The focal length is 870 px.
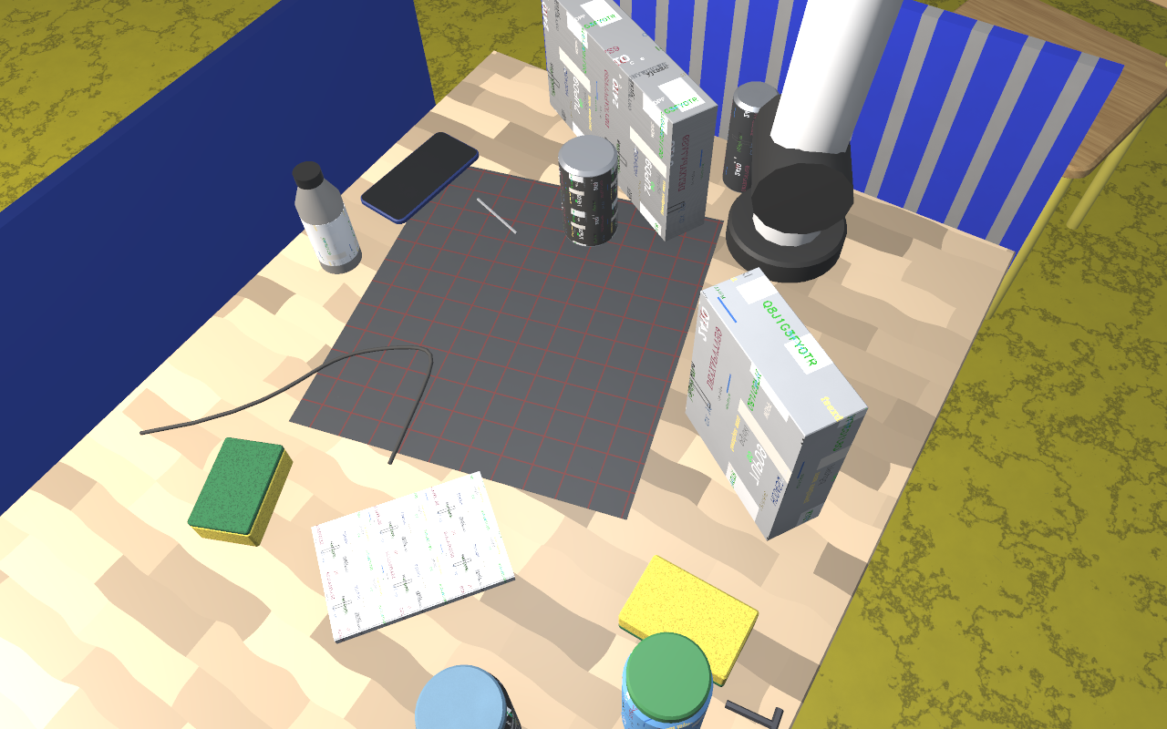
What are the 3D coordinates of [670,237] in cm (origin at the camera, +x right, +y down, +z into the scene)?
(10.4, -15.3, 104.9)

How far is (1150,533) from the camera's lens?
1.674 metres

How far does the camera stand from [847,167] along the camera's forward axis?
35.13 inches

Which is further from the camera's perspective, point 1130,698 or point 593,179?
point 1130,698

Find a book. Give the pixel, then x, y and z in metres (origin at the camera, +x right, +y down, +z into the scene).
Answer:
(409, 556), at (-0.165, 0.182, 0.829)

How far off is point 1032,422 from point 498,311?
1.326 metres

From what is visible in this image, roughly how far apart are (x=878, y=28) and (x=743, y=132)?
0.260 meters

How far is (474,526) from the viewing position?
0.844 metres

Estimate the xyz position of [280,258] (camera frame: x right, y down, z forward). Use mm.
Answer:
(-366, -128, 1057)

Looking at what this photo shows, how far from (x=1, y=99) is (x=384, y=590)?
2451 mm

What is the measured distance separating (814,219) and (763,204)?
0.192ft

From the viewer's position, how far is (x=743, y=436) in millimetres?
786

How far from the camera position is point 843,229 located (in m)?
1.007

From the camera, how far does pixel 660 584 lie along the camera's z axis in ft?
2.579

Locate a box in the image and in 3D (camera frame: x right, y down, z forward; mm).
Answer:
(633, 108), at (55, -283, 969)

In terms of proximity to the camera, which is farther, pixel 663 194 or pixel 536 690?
pixel 663 194

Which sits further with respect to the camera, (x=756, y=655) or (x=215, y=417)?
(x=215, y=417)

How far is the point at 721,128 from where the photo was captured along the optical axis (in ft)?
4.357

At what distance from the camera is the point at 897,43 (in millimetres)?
1069
